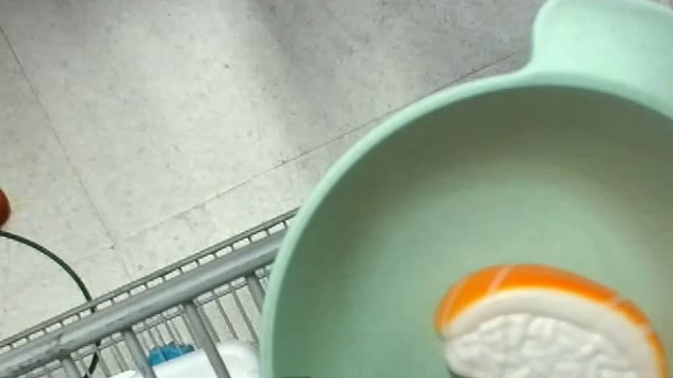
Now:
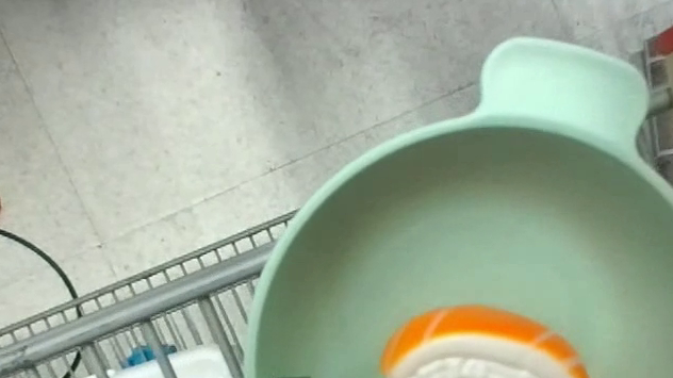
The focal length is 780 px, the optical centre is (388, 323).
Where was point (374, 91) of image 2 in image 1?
[385, 77]
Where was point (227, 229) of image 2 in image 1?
[240, 225]
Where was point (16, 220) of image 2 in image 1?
[27, 224]
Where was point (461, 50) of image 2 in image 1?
[473, 32]
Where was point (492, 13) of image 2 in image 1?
out of view
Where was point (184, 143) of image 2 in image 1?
[194, 138]
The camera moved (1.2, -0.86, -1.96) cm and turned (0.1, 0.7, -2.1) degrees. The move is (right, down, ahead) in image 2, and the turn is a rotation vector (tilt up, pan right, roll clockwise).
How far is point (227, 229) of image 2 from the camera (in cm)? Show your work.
In image 1: (240, 225)
Lens distortion: small
With the camera's turn undone = (240, 225) rotated by (-0.1, -0.7, 2.1) degrees = (234, 221)
Shift in y = 221 - 229 = -8 px, too small to triangulate
Estimated depth ~ 93.6 cm
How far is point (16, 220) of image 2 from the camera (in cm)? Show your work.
In image 1: (27, 224)
Lens distortion: small
With the camera's turn undone = (27, 224) rotated by (-0.1, -0.7, 2.1) degrees = (19, 211)
Shift in y = 211 - 220 = -9 px, too small to triangulate
Estimated depth ~ 93.0 cm
